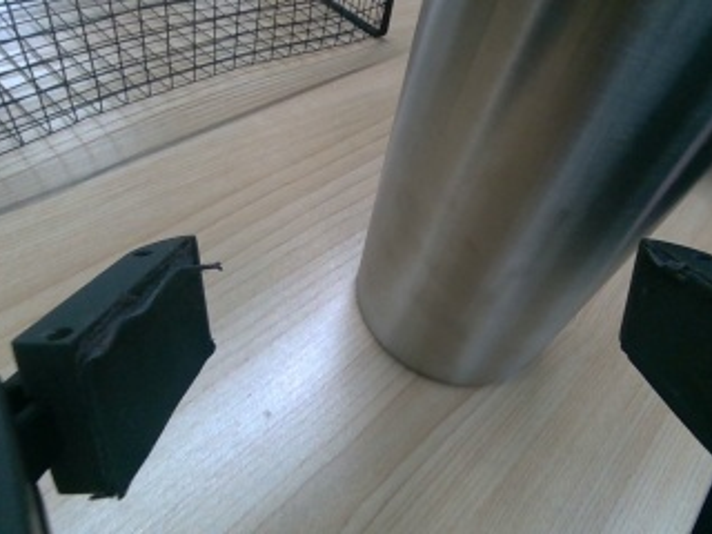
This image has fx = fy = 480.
Query: Length of the straight line joining pixel (317, 446) and the cup seen at (561, 167)?
Result: ~12.0 cm
Query: Need depth of the cup seen at (561, 167) from the camera.
Result: ~10.6 cm
Query: Compute the depth of pixel (181, 486) in camera coordinates.
Result: ~15.5 cm
Query: If you measured from the camera, how much farther would pixel (279, 446) be than pixel (693, 147)?
Result: ~6.7 cm
Query: distance camera pixel (332, 479)
Result: ~16.1 cm
Query: Please tell me the depth of pixel (96, 512) as seen from the camera.
Result: ~14.8 cm
Query: Tell me the distance from the viewpoint to pixel (317, 446).
Result: ~16.7 cm
Query: Depth to pixel (455, 388), please.
Result: ~18.6 cm
